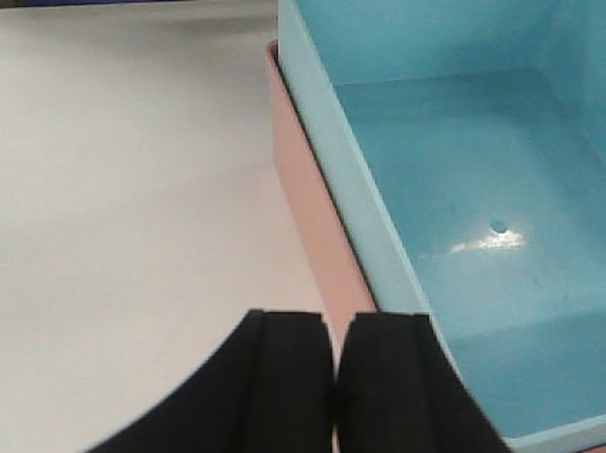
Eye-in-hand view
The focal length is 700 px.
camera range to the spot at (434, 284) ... 418 mm
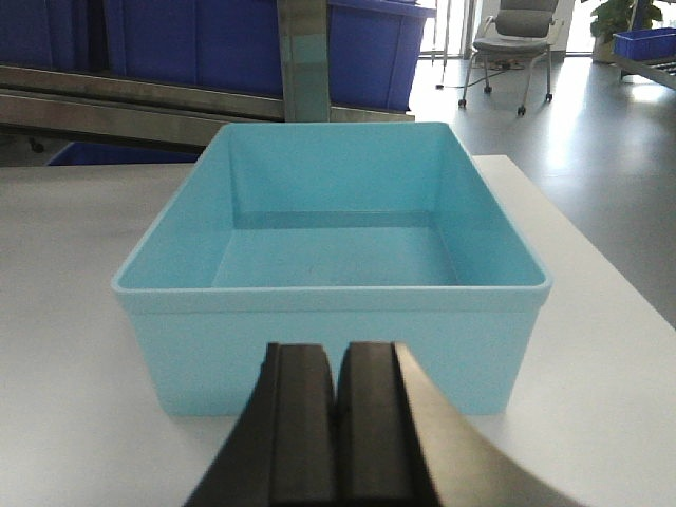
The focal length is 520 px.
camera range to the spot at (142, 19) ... 740 mm
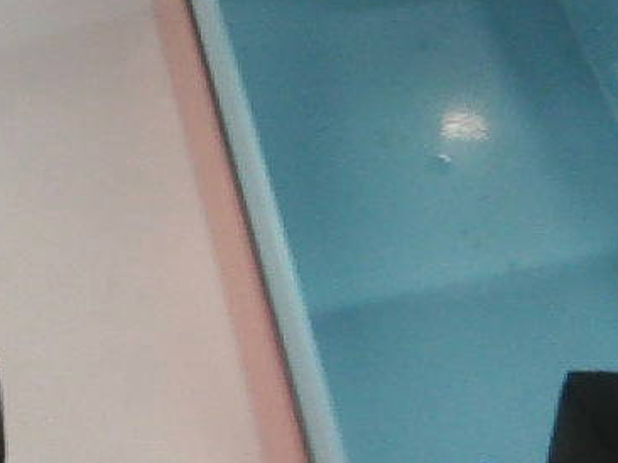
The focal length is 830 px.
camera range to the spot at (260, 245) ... 264 mm
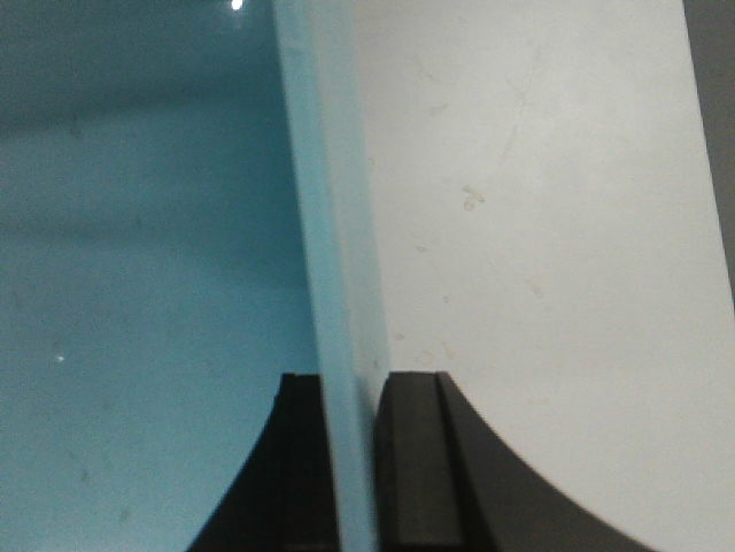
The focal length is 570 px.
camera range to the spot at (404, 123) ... 294 mm
